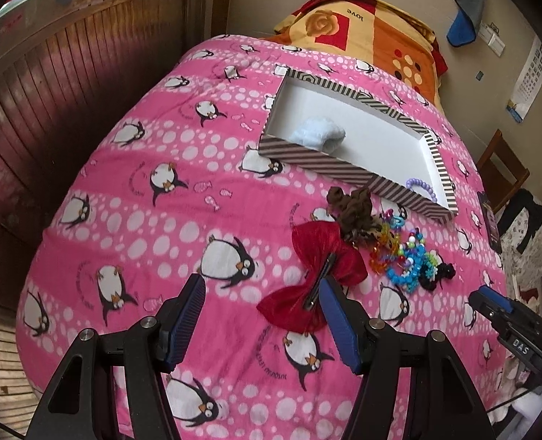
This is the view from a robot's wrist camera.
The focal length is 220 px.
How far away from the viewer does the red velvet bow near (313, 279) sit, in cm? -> 18.9
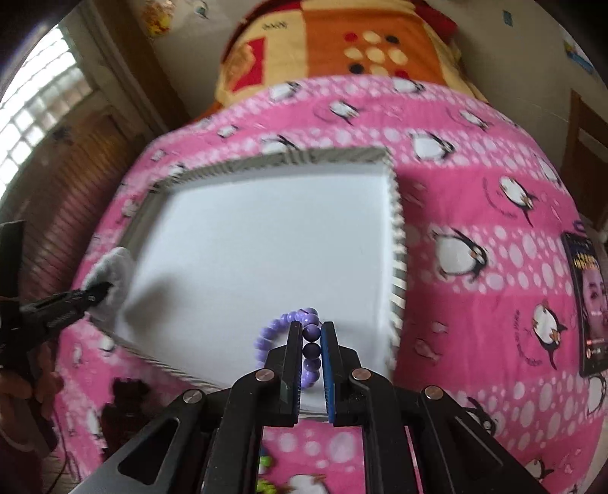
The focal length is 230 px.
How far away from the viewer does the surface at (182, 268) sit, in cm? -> 22.9
